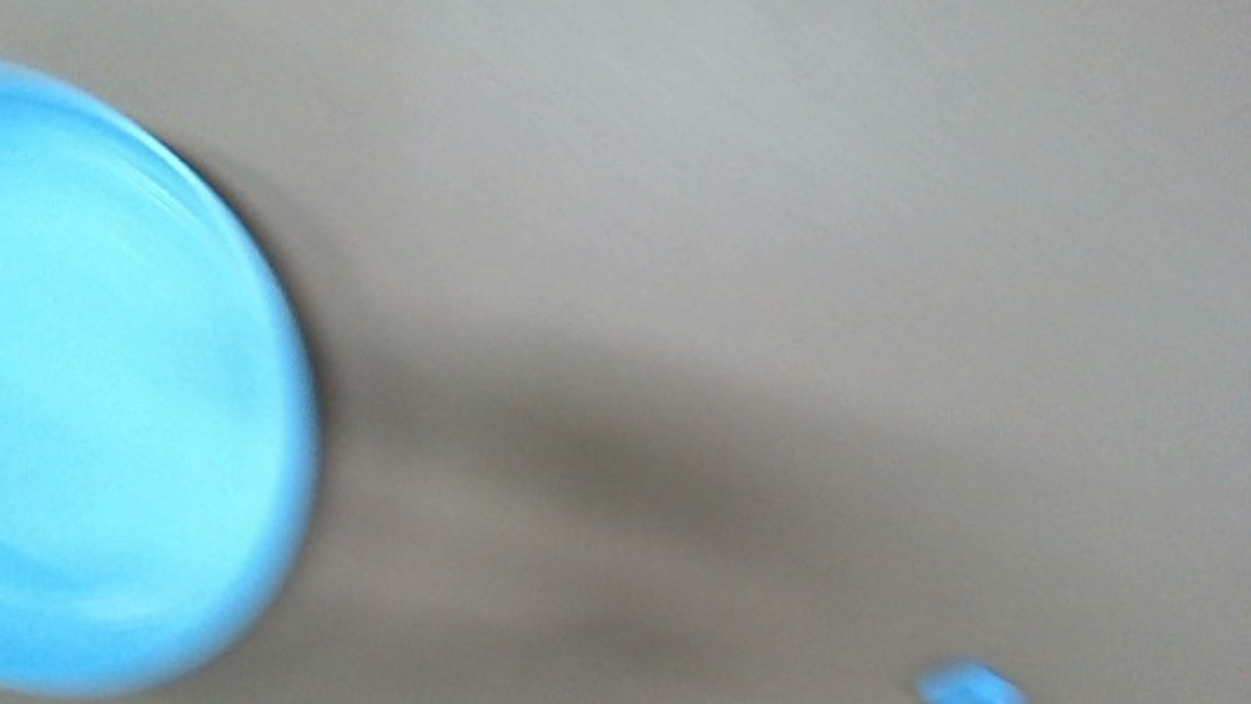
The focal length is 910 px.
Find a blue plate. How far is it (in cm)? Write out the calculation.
Pixel: (48, 409)
Edge pixels: (46, 78), (46, 691)
Span in pixels = 691 - 78 = 613 px
Real span ~ 19.8 cm
Distance = focal length * real span / span in pixels = 910 * 19.8 / 613 = 29.4 cm
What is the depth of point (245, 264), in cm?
27.7
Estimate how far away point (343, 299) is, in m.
0.29
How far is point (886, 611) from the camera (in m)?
0.30
